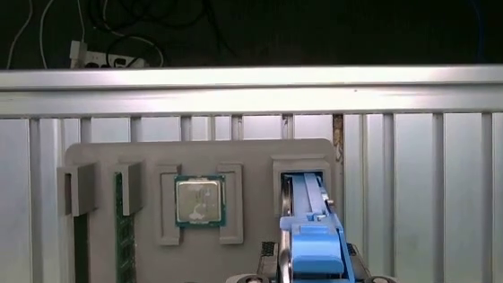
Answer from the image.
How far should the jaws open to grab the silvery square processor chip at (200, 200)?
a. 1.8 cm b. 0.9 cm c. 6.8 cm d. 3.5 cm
d.
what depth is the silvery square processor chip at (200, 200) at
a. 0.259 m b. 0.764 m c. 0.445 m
a.
